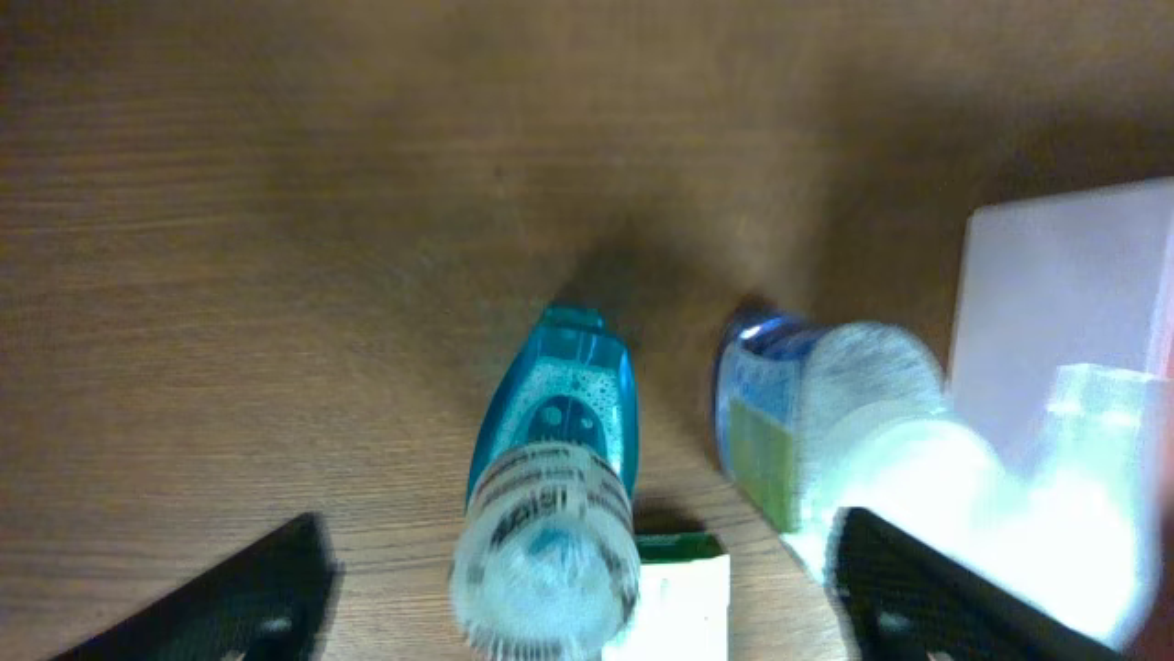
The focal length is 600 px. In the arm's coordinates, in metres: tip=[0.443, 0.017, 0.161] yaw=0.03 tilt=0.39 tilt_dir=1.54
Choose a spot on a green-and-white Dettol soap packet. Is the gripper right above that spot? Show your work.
Green-and-white Dettol soap packet: at (679, 627)
Where the gripper would land: (578, 381)
Gap right in the image ≈ 0.044 m
Gap up in the image ≈ -0.100 m
Image right, in the arm's axes = (cos(yaw), sin(yaw)) = (cos(0.03), sin(0.03)) = (1.000, 0.030)
Image up, in the arm's axes = (-sin(yaw), cos(yaw)) = (-0.030, 1.000)
Move = gap right · image right + gap up · image up = 0.044 · (1.000, 0.030) + (-0.100) · (-0.030, 1.000) = (0.047, -0.099) m
Goal = tip + move = (0.443, 0.017) + (0.047, -0.099) = (0.490, -0.082) m
Length of the move = √(0.047² + (-0.099)²) = 0.110 m
Lined up (within 0.02 m)? 0.110 ≥ 0.02, so no
